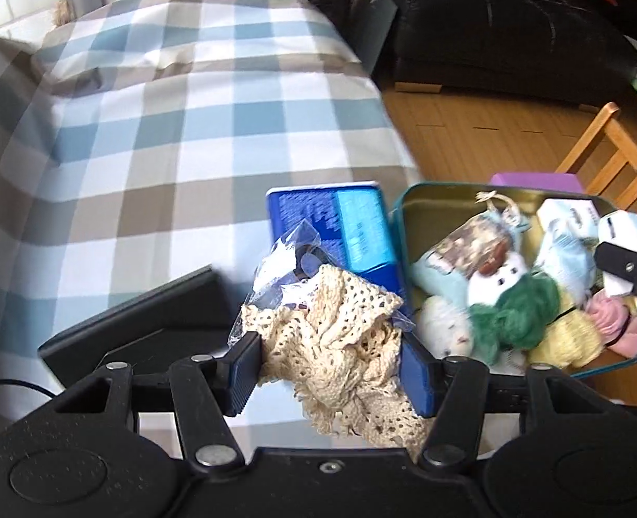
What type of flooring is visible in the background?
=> Wood-look flooring
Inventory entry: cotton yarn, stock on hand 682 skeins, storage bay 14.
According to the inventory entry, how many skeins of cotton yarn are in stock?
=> There are 682 skeins of cotton yarn in stock.
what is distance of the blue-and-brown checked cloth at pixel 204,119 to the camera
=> approx. 16.9 inches
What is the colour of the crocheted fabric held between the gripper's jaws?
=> Cream or beige
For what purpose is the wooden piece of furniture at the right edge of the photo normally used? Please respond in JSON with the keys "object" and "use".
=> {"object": "wooden chair", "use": "sitting on"}
